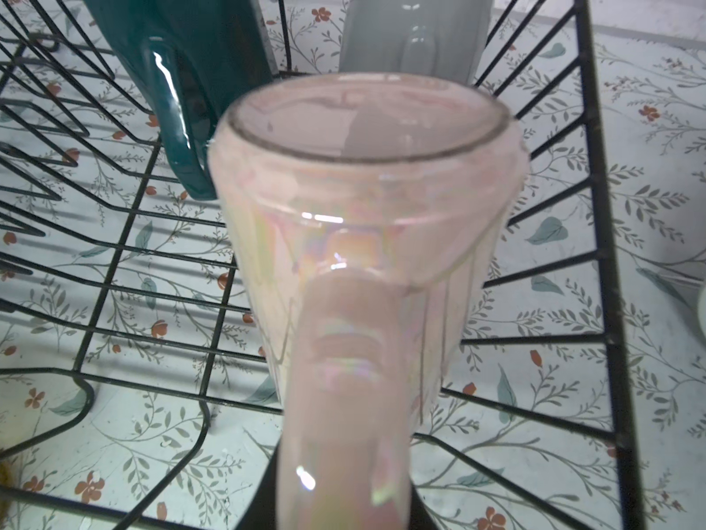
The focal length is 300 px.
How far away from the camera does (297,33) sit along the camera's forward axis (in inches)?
10.83

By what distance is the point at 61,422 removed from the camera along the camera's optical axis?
185 mm

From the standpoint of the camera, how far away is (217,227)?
0.22 meters

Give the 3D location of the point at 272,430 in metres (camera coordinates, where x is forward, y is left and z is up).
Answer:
(0.190, 0.052, -0.099)

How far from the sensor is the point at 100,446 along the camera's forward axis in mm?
182

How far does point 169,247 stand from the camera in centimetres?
21.7

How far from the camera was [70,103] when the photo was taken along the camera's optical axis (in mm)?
245

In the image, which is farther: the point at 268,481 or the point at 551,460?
the point at 551,460

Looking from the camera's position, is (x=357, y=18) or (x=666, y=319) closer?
(x=357, y=18)

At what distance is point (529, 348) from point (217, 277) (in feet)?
0.73

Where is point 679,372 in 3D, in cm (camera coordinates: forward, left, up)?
(20.8, -21.3, -6.6)

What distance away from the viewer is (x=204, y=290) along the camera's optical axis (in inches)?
8.27

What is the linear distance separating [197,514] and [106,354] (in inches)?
4.53

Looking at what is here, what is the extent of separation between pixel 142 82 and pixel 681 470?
14.48 inches

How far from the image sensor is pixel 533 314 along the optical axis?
0.21 meters

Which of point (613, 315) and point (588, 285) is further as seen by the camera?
point (588, 285)

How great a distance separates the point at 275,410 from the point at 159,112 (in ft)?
0.54

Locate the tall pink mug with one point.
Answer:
[365,230]
